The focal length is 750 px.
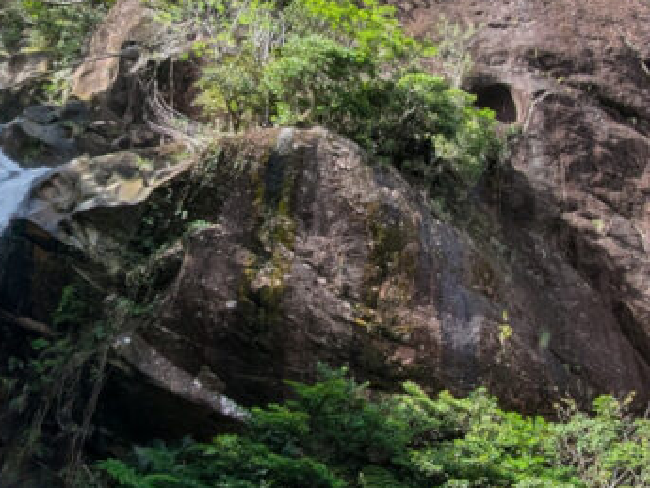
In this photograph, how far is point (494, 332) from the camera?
33.6ft

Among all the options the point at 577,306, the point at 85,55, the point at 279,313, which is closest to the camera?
the point at 279,313

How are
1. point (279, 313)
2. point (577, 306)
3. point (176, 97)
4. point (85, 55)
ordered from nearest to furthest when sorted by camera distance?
1. point (279, 313)
2. point (577, 306)
3. point (176, 97)
4. point (85, 55)

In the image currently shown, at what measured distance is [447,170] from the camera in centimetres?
1172

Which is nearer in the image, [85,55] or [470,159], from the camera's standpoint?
[470,159]

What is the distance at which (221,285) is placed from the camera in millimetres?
9828

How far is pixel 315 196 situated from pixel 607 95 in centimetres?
698

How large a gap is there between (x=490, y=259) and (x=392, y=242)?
5.78ft

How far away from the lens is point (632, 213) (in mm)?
12681

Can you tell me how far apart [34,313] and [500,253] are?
6312 mm

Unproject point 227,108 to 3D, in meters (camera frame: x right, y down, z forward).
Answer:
(-1.25, -2.00, 11.90)

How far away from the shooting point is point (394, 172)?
10943 millimetres

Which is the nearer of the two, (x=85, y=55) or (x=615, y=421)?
(x=615, y=421)

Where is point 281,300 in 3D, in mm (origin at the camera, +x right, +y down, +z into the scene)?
(-397, 676, 9712)

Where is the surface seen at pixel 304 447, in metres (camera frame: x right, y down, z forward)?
(-0.11, 2.17, 8.54)

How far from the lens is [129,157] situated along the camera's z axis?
38.8 feet

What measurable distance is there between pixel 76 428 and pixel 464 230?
18.1 feet

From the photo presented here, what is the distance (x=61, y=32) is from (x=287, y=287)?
10481 millimetres

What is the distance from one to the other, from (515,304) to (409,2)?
796 centimetres

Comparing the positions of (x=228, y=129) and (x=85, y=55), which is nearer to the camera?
(x=228, y=129)

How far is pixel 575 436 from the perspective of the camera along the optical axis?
336 inches

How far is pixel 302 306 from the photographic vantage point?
9707 mm

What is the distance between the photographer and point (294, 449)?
832cm
